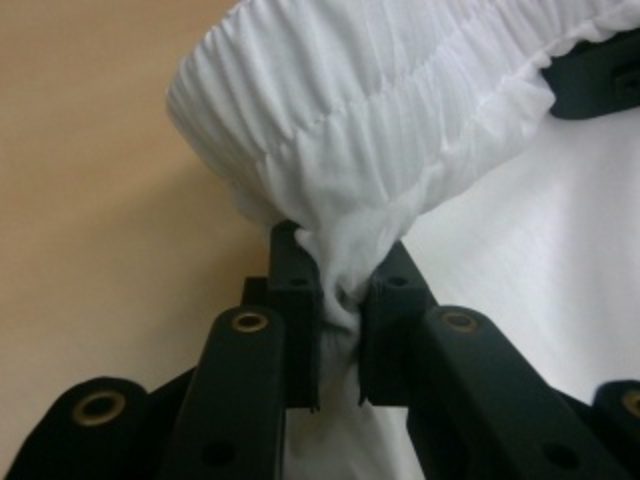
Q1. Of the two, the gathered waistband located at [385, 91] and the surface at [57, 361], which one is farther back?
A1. The surface at [57, 361]

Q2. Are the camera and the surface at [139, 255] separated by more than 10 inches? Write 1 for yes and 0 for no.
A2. 0

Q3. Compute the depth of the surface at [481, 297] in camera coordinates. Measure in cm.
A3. About 16.5 centimetres

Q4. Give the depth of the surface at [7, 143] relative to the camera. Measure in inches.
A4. About 7.0 inches

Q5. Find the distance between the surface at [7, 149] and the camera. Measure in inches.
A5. About 6.9 inches

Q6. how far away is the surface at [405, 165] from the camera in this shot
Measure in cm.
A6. About 9.4 centimetres

